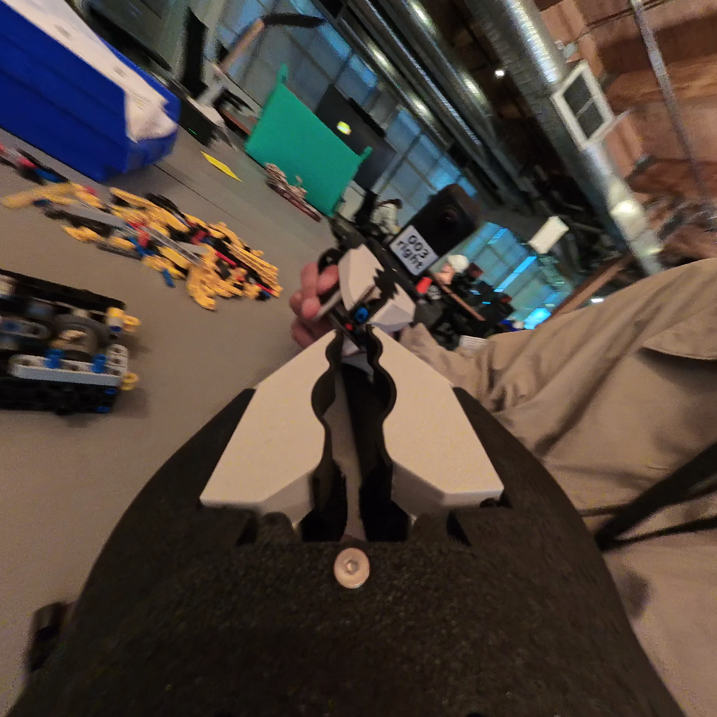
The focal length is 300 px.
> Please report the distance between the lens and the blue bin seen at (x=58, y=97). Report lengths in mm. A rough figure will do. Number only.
286
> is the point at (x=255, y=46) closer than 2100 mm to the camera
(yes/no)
no
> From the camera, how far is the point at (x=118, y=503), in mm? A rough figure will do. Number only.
146
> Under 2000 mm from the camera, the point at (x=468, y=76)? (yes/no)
no
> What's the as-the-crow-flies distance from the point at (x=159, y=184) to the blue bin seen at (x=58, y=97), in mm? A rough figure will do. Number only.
156
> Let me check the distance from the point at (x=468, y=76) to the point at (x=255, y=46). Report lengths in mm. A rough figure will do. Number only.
3601
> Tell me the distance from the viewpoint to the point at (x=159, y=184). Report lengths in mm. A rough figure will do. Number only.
442
